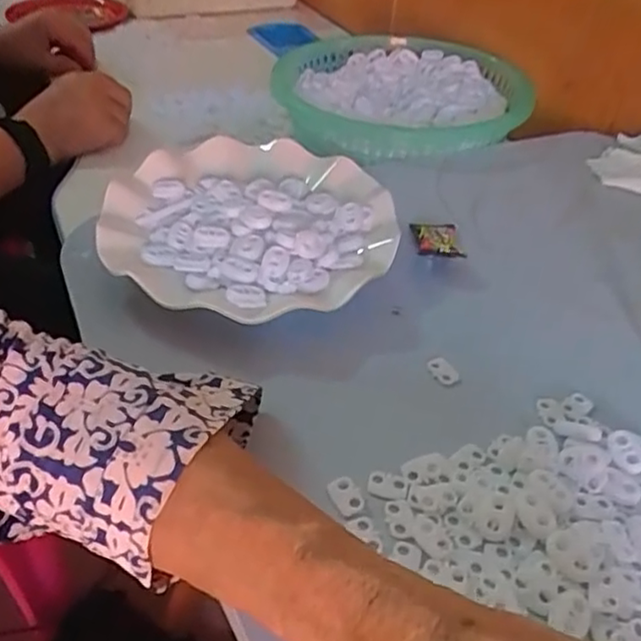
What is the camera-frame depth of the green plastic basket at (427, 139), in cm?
64.0
